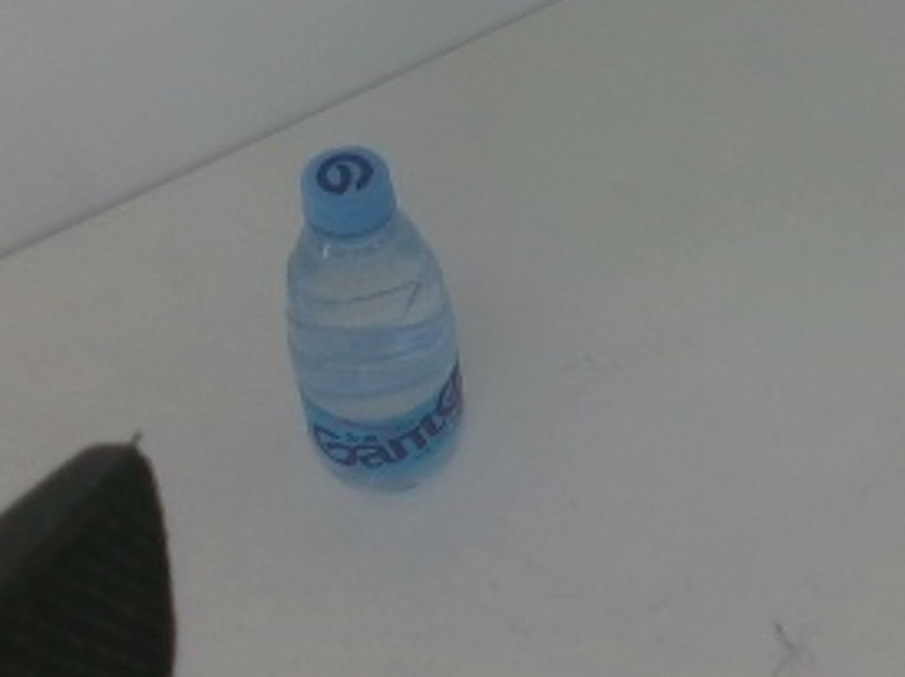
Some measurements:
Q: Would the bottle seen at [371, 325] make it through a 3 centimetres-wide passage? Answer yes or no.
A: no
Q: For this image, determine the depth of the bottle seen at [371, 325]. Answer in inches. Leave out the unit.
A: 21.0
